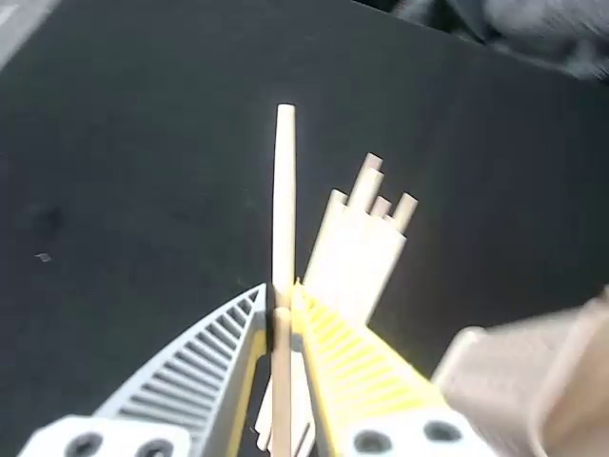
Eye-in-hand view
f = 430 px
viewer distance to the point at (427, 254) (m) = 0.35
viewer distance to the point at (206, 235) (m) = 0.36
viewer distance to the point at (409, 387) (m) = 0.09
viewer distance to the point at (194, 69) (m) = 0.40
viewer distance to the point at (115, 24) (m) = 0.42
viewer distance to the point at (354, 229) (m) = 0.36
